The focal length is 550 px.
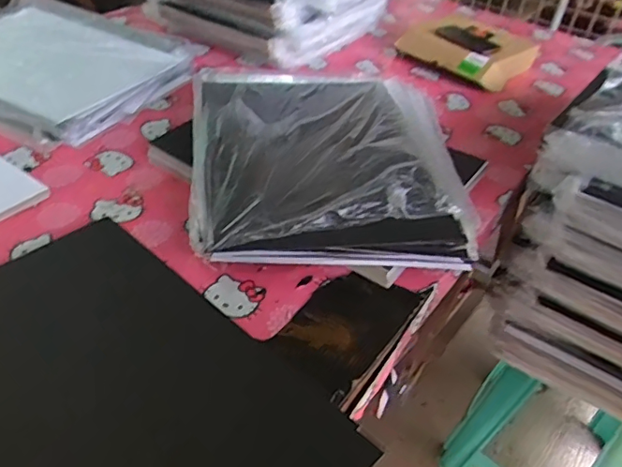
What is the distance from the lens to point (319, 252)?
0.827 metres

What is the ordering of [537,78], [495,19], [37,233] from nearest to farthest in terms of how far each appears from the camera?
1. [37,233]
2. [537,78]
3. [495,19]

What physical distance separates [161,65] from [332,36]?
0.483 meters

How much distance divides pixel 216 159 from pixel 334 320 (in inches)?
13.14

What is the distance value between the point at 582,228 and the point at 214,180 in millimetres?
641

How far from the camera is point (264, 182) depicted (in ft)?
2.908

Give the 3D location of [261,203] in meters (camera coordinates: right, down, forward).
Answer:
(-0.077, -0.046, 0.850)

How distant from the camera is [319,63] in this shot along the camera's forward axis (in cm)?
141.9

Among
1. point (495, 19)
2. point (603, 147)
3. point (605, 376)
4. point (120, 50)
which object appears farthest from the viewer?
point (495, 19)

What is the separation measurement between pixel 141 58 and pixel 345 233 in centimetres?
76.8

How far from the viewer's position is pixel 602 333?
104.4cm

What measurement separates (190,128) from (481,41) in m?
1.049

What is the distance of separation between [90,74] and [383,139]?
72.5 cm

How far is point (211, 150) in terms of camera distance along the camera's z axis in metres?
0.913

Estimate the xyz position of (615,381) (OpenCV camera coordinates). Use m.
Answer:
(0.586, 0.284, 1.078)

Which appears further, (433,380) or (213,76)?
(433,380)

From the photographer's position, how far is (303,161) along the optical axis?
0.979 metres

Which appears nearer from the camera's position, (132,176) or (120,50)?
(132,176)

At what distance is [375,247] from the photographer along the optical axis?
833 mm

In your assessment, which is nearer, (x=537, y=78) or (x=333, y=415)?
(x=333, y=415)

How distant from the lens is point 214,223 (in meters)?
0.795

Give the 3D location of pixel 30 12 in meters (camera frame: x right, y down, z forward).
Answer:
(-0.737, -0.579, 1.407)

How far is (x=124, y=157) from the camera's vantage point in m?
1.039
